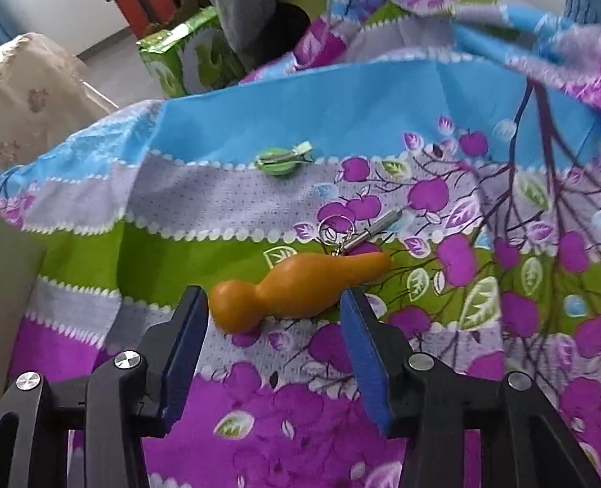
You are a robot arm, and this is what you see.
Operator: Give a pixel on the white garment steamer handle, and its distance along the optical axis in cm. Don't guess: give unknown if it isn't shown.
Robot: unknown
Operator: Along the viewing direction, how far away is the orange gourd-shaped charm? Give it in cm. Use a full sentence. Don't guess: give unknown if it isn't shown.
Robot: In this image, the depth of the orange gourd-shaped charm is roughly 15.1 cm.
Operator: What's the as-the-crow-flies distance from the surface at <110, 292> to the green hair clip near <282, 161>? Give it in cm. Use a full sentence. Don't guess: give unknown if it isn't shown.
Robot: The distance from the surface at <110, 292> to the green hair clip near <282, 161> is 13.4 cm.
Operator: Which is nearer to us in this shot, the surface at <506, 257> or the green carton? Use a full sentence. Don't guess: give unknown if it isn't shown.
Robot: Between the surface at <506, 257> and the green carton, the one more in the foreground is the surface at <506, 257>.
